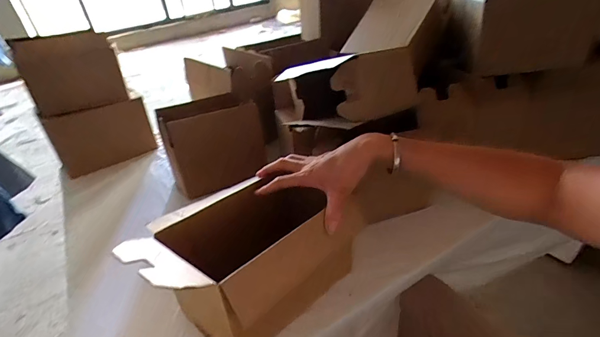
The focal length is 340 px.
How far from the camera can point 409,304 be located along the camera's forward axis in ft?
2.576

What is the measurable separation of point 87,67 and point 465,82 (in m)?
0.848

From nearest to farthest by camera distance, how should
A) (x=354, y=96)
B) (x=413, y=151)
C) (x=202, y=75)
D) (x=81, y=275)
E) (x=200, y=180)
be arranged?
1. (x=413, y=151)
2. (x=354, y=96)
3. (x=81, y=275)
4. (x=200, y=180)
5. (x=202, y=75)

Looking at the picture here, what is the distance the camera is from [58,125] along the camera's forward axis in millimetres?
867

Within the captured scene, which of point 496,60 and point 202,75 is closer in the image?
point 496,60

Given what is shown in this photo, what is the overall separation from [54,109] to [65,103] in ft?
0.108

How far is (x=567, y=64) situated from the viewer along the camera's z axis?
691mm

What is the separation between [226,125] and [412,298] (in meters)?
0.575

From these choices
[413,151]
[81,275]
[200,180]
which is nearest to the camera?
[413,151]

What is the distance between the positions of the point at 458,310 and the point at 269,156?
55.1 centimetres

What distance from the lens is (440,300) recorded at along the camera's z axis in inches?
29.75

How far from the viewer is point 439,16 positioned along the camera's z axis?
660 mm

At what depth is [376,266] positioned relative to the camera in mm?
601

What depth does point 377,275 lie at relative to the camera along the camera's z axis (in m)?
0.594

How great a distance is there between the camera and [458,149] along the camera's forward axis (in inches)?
17.42

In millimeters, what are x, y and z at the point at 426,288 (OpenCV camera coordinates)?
(283, 269, 759)

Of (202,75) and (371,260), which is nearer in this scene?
(371,260)

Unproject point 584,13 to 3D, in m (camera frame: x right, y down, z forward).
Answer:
(0.514, -0.281, 0.612)

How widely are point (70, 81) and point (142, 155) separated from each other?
0.250 metres

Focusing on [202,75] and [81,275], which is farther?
[202,75]

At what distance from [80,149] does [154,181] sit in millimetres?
247

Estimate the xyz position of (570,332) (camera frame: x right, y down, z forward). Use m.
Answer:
(1.059, 0.642, 1.324)

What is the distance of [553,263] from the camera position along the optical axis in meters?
1.330
